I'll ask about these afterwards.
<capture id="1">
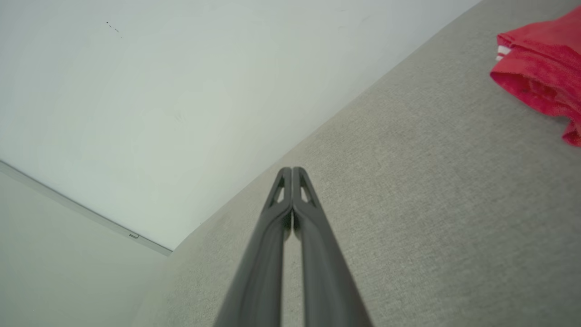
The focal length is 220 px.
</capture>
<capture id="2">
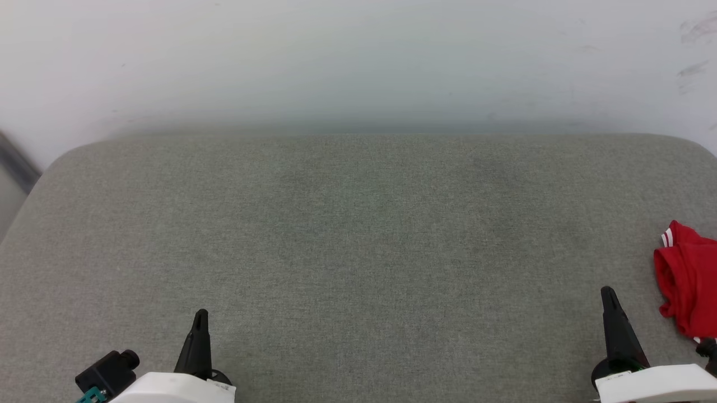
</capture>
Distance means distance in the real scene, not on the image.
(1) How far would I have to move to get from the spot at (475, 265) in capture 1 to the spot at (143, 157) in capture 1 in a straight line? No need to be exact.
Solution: Roughly 35in in a straight line.
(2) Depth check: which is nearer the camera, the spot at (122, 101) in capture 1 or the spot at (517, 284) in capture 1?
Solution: The spot at (517, 284) in capture 1 is nearer.
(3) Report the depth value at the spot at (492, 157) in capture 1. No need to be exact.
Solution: It's about 7in away.
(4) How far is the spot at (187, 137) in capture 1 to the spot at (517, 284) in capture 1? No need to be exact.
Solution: Somewhere around 30in.
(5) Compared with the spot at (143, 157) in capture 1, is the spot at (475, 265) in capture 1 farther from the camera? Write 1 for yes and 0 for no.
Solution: 0
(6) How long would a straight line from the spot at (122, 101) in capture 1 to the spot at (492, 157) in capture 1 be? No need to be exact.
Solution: Close to 33in.
